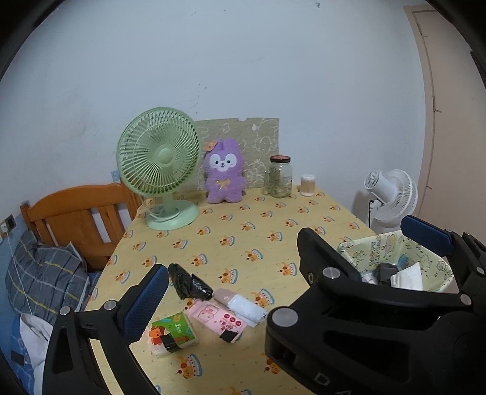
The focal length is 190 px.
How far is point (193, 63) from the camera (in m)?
0.489
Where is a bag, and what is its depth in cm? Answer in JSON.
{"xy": [188, 284], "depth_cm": 26.8}
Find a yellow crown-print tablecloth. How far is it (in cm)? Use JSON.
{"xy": [243, 230], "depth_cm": 48.0}
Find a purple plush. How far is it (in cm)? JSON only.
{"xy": [224, 176], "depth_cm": 60.1}
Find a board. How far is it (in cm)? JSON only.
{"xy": [261, 136], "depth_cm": 66.4}
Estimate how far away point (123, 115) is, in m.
0.521
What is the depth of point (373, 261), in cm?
27.5
